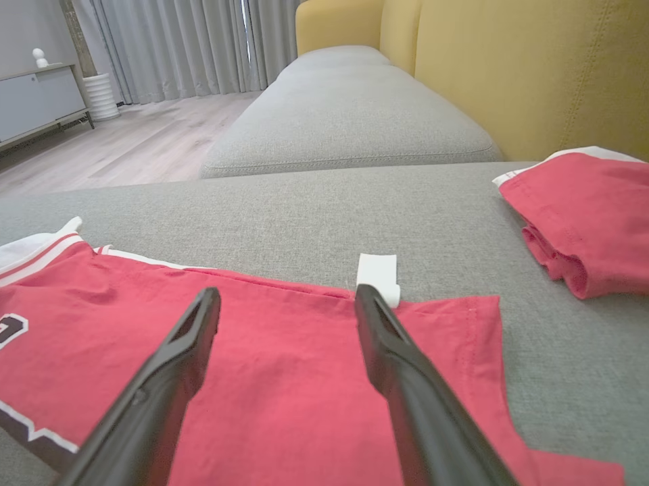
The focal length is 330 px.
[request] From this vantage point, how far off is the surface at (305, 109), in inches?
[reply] Roughly 29.1 inches.
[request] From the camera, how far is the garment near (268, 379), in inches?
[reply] Roughly 6.0 inches.
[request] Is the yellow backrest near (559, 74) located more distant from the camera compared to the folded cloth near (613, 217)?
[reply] Yep.
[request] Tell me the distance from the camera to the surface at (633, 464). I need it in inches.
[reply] Roughly 5.3 inches.
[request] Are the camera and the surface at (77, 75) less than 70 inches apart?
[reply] Nope.
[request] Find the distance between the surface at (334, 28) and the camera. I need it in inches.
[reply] Roughly 95.2 inches.
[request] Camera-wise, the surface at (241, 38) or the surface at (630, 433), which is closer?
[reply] The surface at (630, 433).
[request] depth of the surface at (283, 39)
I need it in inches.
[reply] Roughly 127.6 inches.
